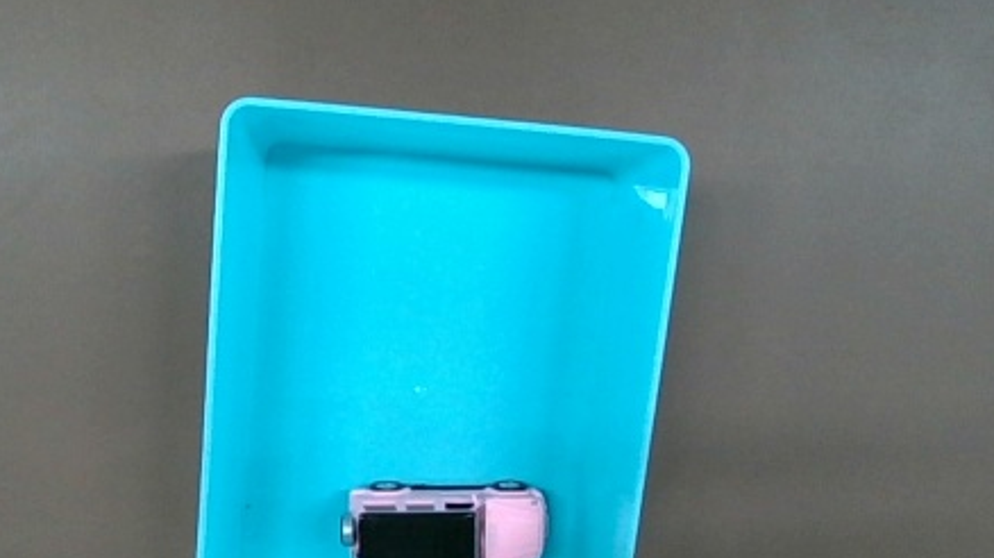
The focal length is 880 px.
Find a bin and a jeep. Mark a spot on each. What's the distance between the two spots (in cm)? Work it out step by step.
Bin: pixel (425, 320), depth ≈ 54.7 cm
Jeep: pixel (443, 531), depth ≈ 51.8 cm
Offset across the image ≈ 12.7 cm
Depth offset = 54.7 - 51.8 = 2.9 cm
Straight-line distance = √(offset across the image² + depth offset²) = √(12.7² + 2.9²) = 13.0 cm
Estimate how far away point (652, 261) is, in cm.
45.5
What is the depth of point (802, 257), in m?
0.544
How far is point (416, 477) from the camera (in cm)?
56.2
